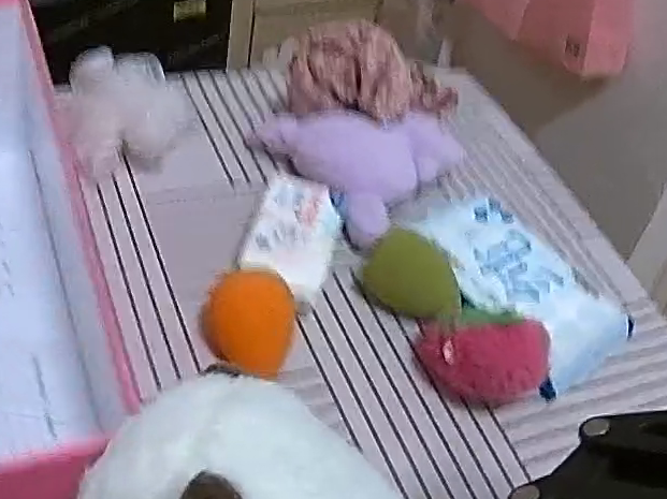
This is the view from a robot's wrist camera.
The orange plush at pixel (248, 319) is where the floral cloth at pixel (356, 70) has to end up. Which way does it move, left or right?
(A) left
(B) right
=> (A) left
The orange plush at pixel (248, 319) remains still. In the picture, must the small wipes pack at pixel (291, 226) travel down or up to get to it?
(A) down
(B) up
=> (A) down
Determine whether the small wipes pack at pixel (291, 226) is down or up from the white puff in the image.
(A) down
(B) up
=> (A) down
